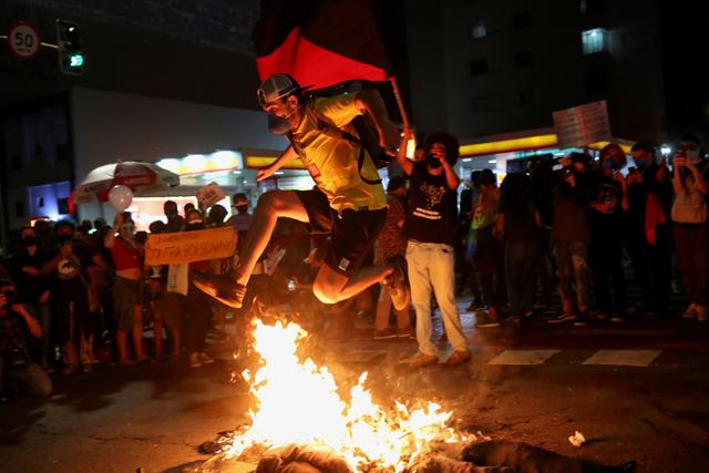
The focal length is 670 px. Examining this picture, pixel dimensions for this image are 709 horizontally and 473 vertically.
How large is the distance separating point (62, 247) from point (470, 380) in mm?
5974

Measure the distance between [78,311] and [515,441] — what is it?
268 inches

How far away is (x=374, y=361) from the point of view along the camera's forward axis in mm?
8086

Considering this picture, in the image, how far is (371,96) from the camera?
476 cm

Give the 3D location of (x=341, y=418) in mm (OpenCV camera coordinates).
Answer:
(-90, 1283, 4762)

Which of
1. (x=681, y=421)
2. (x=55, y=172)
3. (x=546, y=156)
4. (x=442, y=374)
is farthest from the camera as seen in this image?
(x=55, y=172)

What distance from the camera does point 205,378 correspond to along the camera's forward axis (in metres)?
8.12

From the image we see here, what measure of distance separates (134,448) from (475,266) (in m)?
6.10

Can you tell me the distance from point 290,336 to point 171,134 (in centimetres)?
2575

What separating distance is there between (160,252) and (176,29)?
85.5 ft

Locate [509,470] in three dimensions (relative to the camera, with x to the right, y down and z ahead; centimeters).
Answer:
(84, 128, 368)

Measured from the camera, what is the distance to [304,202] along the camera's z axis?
552cm

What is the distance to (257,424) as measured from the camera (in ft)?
17.2

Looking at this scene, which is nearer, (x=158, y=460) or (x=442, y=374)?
(x=158, y=460)

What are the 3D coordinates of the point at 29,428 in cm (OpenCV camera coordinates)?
(-318, 187, 659)

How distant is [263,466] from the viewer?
167 inches

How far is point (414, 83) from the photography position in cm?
4672

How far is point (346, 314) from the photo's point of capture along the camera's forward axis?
10086 millimetres

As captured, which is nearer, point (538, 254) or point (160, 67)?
point (538, 254)

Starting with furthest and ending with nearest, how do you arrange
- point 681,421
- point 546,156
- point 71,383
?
point 546,156, point 71,383, point 681,421

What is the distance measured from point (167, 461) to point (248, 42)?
111 feet

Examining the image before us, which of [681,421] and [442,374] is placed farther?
[442,374]

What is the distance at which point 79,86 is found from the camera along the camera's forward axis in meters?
26.1
